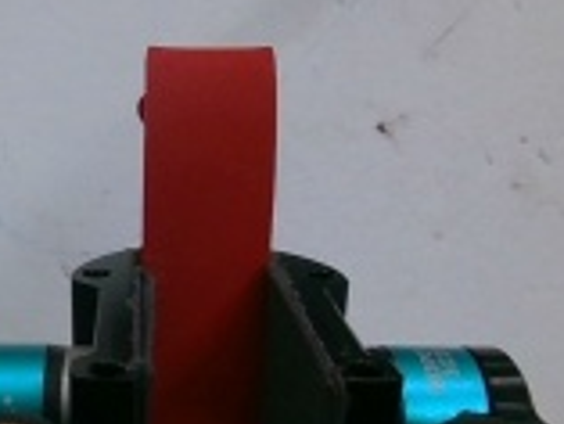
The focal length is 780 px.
Order the red strap at pixel (210, 321) and the point at (382, 397) by distance to the camera: which is closest? Answer in a sentence.
From the camera's viewpoint, the closer of the red strap at pixel (210, 321) and the point at (382, 397) is the point at (382, 397).
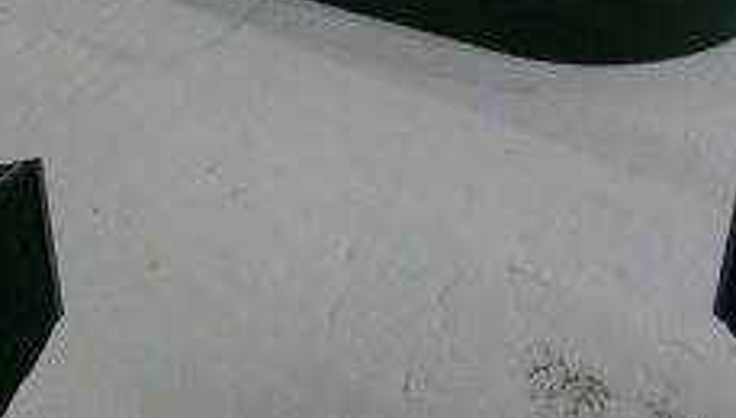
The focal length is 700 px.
Order the point at (323, 159) and the point at (249, 290) by distance to the camera: which is closest? Answer in a sentence.
From the camera's viewpoint, the closer of the point at (323, 159) and the point at (249, 290) is the point at (249, 290).
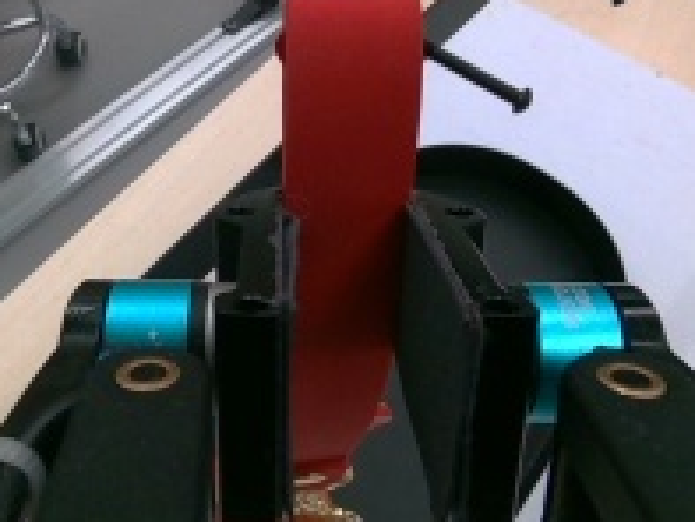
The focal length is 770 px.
Order the point at (679, 449) and the red strap at pixel (343, 234) by distance to the camera: which is closest? Answer in a sentence.
From the camera's viewpoint, the closer of the point at (679, 449) and the red strap at pixel (343, 234) is the point at (679, 449).
